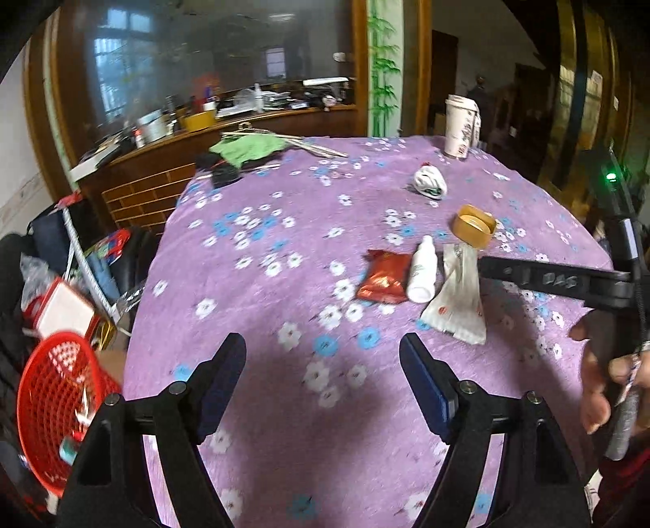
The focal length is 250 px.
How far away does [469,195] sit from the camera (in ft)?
1.39

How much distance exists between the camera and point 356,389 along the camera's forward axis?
0.625 ft

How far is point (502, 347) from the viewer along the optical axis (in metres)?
0.20

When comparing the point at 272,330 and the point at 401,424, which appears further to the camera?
the point at 272,330

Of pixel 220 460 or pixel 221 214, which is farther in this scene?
pixel 221 214

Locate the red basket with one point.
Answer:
[57, 410]

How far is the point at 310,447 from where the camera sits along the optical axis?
0.513 ft

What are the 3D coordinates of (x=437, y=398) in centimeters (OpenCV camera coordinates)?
(3.9, 4.3, 7.0)

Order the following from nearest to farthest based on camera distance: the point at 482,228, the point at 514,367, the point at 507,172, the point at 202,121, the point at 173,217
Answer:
the point at 514,367, the point at 482,228, the point at 173,217, the point at 507,172, the point at 202,121

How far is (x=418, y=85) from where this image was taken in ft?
2.32

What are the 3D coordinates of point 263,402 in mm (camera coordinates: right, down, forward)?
(-49, 110, 184)

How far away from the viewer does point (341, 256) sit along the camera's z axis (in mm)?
307

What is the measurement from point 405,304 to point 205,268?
24.7 cm

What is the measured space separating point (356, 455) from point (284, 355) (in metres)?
0.11

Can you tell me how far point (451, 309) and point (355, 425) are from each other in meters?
0.14

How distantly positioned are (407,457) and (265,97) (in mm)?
948

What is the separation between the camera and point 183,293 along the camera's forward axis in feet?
0.88

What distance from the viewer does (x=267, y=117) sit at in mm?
689
